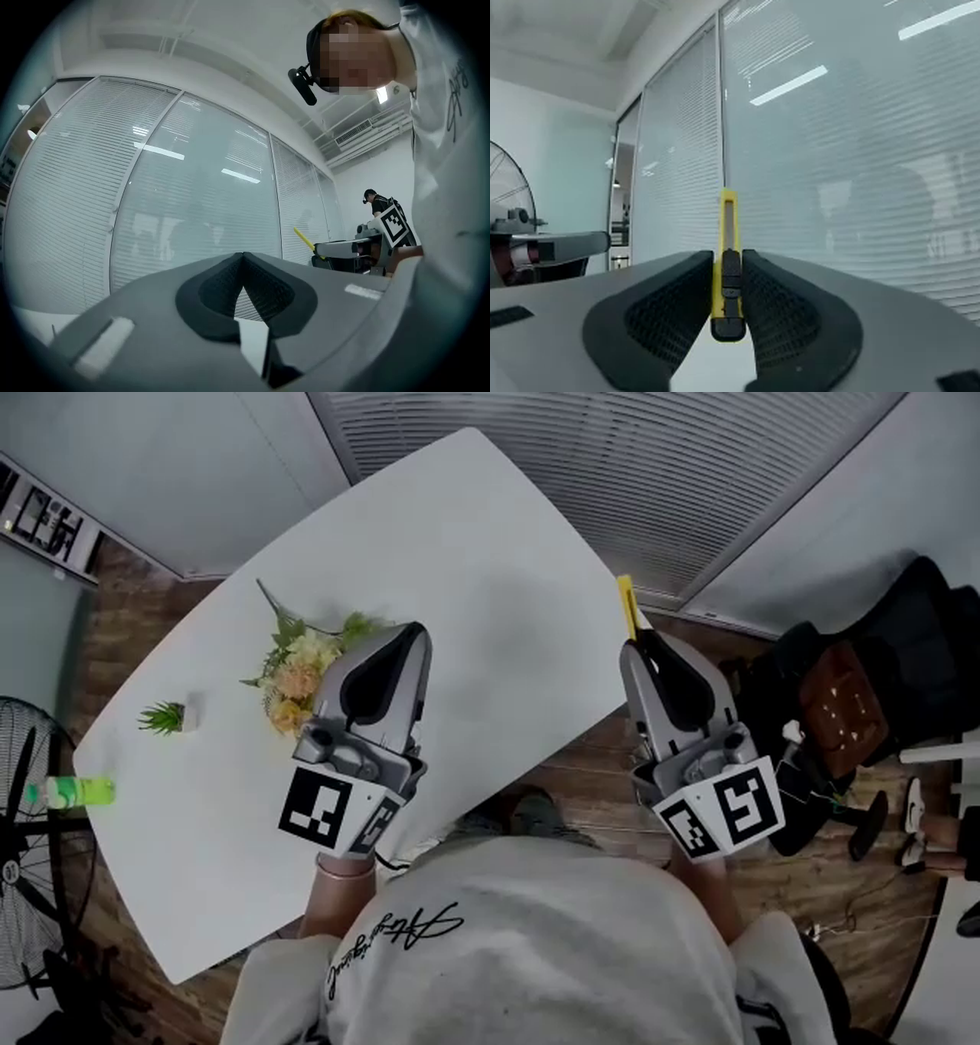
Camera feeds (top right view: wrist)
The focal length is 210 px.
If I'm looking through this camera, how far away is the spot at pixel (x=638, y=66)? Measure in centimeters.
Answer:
190.7 centimeters
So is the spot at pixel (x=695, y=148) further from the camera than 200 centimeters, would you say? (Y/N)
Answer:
N
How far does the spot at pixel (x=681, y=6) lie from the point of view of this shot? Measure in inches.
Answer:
52.6 inches
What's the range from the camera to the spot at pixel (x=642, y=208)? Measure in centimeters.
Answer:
146.4 centimeters
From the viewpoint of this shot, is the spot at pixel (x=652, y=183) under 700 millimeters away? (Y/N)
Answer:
N
